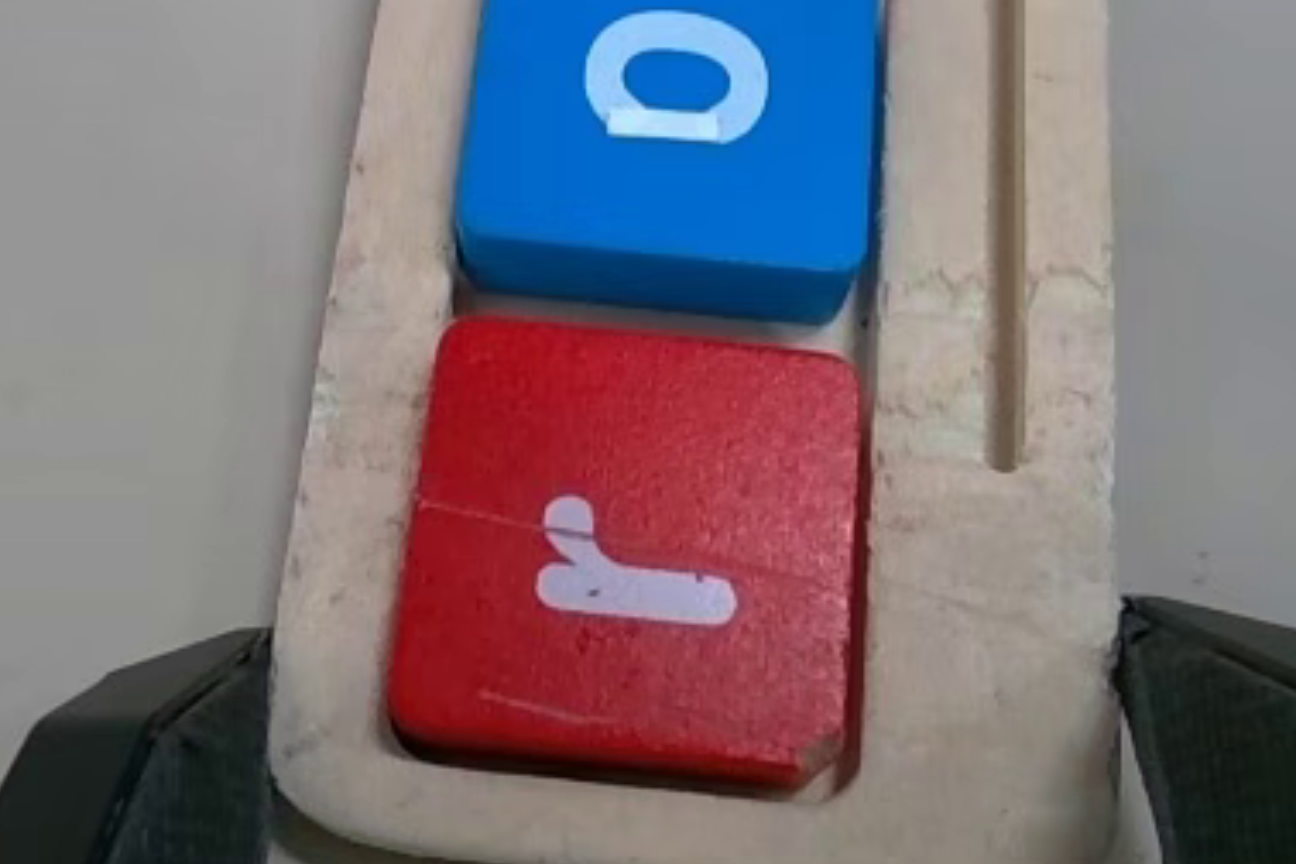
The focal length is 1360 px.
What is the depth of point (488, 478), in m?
0.098
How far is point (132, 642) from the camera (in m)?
0.102
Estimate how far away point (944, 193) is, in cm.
10.9
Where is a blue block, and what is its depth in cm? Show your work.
Pixel: (673, 84)
Edge pixels: (474, 93), (877, 135)
Apparent size = √((877 − 474)² + (135 − 93)²) = 405 px
Actual size ≈ 3.1 cm
Depth = focal length × actual size / apparent size = 1360 × 3.1 / 405 = 10.4 cm
